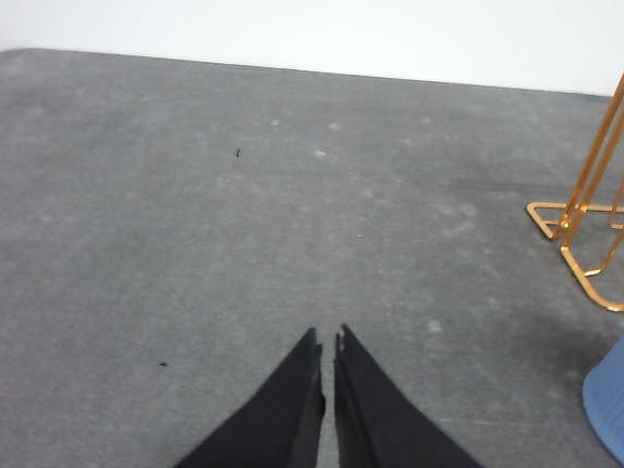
quick q: point <573, 319> under 20 cm from the cam?
no

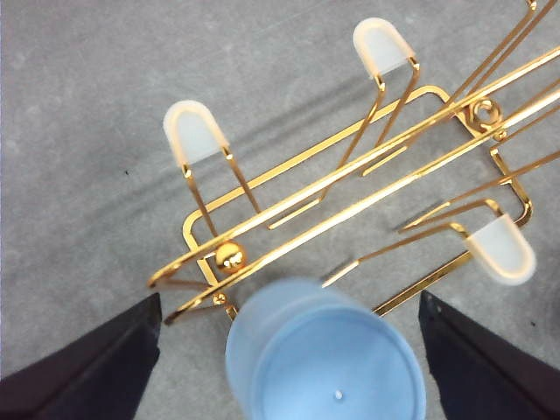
quick q: point <29, 126> under 13 cm from the cam?
no

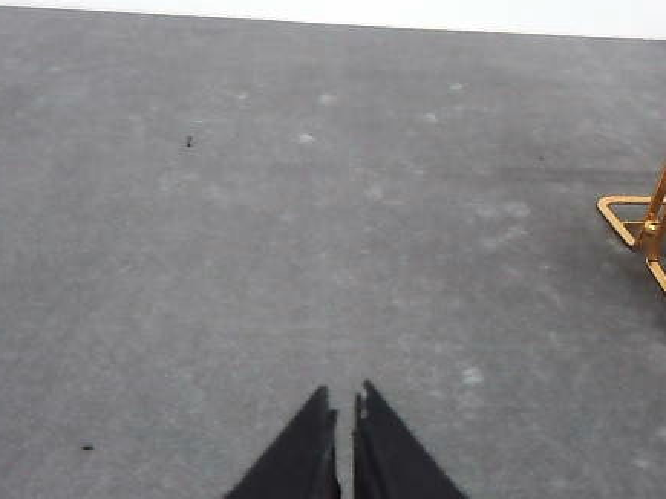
quick q: point <62, 61> under 100 cm from the cam?
yes

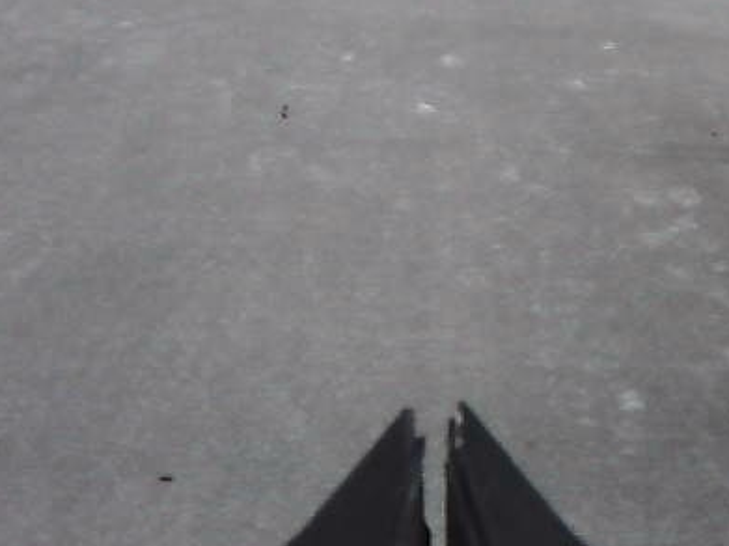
quick q: point <388, 252> under 50 cm from the cam?
yes

